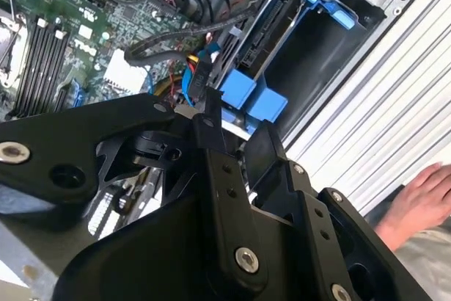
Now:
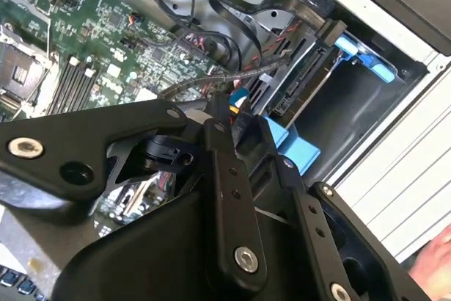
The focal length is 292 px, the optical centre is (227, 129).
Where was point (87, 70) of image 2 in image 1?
[57, 32]
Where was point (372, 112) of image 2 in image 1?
[336, 61]
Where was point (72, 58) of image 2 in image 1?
[40, 19]
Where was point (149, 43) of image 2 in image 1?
[119, 1]
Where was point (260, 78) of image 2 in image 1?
[230, 32]
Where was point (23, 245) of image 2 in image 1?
on the gripper
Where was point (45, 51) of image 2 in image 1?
[9, 12]
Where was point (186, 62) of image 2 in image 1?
[158, 19]
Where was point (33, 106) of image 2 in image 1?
[6, 72]
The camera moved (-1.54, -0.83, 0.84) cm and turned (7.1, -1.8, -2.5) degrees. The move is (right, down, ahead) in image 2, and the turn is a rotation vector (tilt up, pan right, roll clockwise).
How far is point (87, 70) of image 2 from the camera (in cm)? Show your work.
In image 1: (57, 32)
Lens distortion: small
With the camera's turn undone = (57, 32) rotated by (-7.1, 1.8, 2.5) degrees = (78, 65)
Disparity in x = 78 - 87 = -9 px, too small to triangulate
Depth ~ 32.9 cm
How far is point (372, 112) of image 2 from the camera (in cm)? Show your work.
In image 1: (336, 61)
Lens distortion: small
With the camera's turn undone = (336, 61) rotated by (-7.1, 1.8, 2.5) degrees = (346, 103)
Disparity in x = 346 - 372 = -26 px
Pixels from centre = 346 - 227 = 119 px
Depth = (focal length * move right - pixels from centre * move ahead) / disparity = (292 * (-1.54) - 119 * 0.84) / (-26) = (-449.68 - 99.96) / (-26) = -549.64 / (-26) = 21.1 cm
